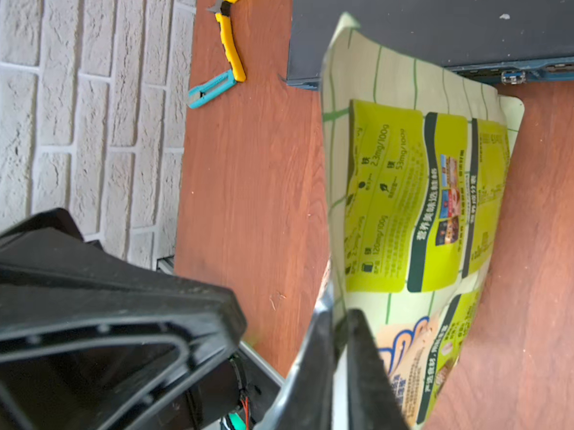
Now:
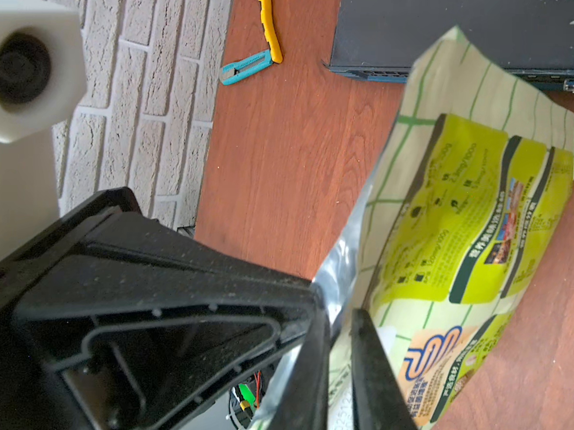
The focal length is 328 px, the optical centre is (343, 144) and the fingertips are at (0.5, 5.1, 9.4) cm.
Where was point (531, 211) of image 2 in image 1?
[474, 184]
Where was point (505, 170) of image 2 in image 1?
[431, 148]
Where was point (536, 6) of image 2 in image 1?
[467, 3]
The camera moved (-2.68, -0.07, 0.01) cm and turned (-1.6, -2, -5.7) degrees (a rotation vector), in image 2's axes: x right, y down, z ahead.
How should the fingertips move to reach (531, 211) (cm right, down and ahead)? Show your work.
In image 1: (474, 184)
Lens distortion: small
Corrected for the turn = (474, 184) rotated by (1.6, 2, 5.7) degrees = (483, 189)
Parallax in x = 483 - 531 = -48 px
Pixels from centre = 483 - 343 = 140 px
Depth = (focal length * move right - pixels from centre * move ahead) / parallax = (328 * (-2.68) - 140 * 0.01) / (-48) = (-879.04 - 1.4) / (-48) = -880.44 / (-48) = 18.3 cm
Right of the camera: about 10.5 cm
Down from the camera: about 3.5 cm
Offset = (right, down, depth) - fingertips = (10.5, 3.5, 18.3) - (0.5, 5.1, 9.4) = (10.0, -1.6, 8.9) cm
Is that point where the fingertips would close? no
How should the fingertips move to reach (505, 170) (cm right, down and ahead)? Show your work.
In image 1: (431, 148)
Lens distortion: small
Corrected for the turn = (431, 148) rotated by (1.6, 2, 5.7) degrees = (443, 148)
Parallax in x = 443 - 505 = -62 px
Pixels from centre = 443 - 343 = 100 px
Depth = (focal length * move right - pixels from centre * move ahead) / parallax = (328 * (-2.68) - 100 * 0.01) / (-62) = (-879.04 - 1) / (-62) = -880.04 / (-62) = 14.2 cm
Right of the camera = (x - centre x) * depth / focal length = (505 - 343) * 14.2 / 328 = 7.0 cm
Down from the camera = (y - centre y) * depth / focal length = (170 - 144) * 14.2 / 328 = 1.1 cm
Offset = (right, down, depth) - fingertips = (7.0, 1.1, 14.2) - (0.5, 5.1, 9.4) = (6.5, -4.0, 4.8) cm
Is that point where the fingertips would close? no
